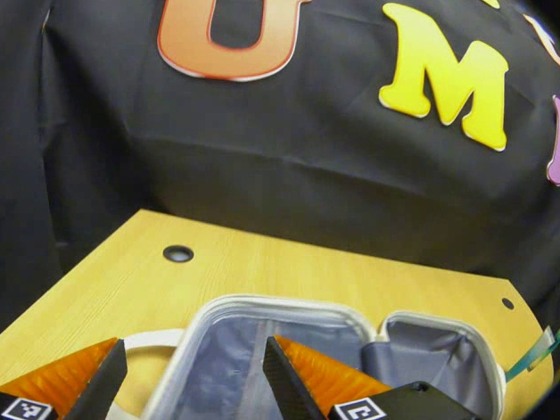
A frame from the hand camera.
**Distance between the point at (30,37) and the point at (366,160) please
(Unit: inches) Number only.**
29.8

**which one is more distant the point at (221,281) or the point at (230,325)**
point at (221,281)

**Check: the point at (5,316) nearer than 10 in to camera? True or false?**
False.

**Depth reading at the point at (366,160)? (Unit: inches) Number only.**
20.2

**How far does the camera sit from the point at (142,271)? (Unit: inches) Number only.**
14.3

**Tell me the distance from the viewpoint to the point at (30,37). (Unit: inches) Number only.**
12.1

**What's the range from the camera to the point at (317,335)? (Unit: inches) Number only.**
11.0

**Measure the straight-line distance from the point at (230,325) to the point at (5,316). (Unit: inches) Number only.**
25.1

